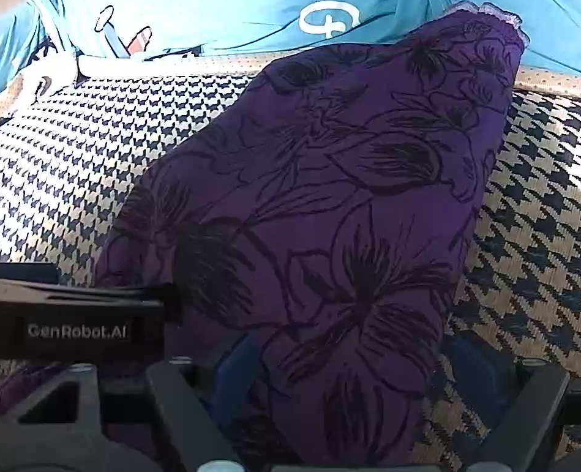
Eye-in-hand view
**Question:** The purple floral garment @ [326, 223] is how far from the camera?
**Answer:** I'd say 21 centimeters.

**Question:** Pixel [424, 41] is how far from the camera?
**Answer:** I'd say 29 centimeters.

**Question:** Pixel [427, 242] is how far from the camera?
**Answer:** I'd say 19 centimeters.

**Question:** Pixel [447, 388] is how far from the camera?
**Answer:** I'd say 19 centimeters.

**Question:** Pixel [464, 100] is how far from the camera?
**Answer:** I'd say 25 centimeters.

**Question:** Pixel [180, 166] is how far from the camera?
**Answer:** I'd say 28 centimeters.

